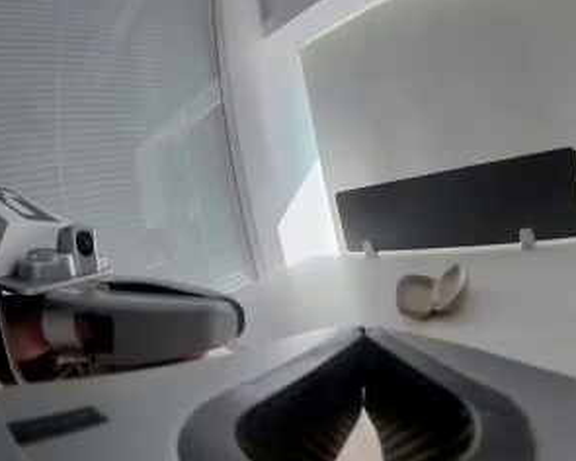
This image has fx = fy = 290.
The estimated depth of the case located at (x=428, y=293) from the camera is 59.9 centimeters.
The surface at (x=442, y=159) has a depth from the camera of 93.3 centimeters.
Judging by eye, the surface at (x=381, y=215) is 97.1 centimeters from the camera.
Measured in 3D, the distance from the surface at (x=211, y=45) to the case located at (x=428, y=293) is 121.5 centimeters.
In camera coordinates, the surface at (x=307, y=28) has a depth of 116.6 centimeters.
The surface at (x=381, y=292) appears at a camera distance of 72.8 centimeters.
The estimated depth of the surface at (x=211, y=45) from the camera is 109.9 centimeters.
